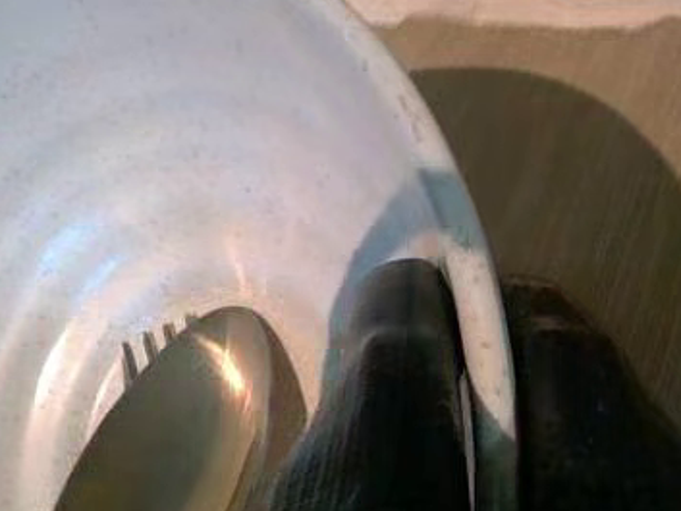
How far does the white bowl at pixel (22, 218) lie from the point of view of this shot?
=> approx. 7 inches
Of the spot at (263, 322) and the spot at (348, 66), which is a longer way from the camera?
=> the spot at (263, 322)
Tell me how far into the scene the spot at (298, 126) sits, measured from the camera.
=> approx. 5 inches
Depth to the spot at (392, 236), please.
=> approx. 5 inches
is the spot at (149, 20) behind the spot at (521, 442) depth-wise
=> yes
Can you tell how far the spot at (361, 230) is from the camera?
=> approx. 5 inches
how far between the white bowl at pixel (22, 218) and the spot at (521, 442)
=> approx. 5 inches
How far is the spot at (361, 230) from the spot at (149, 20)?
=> approx. 2 inches
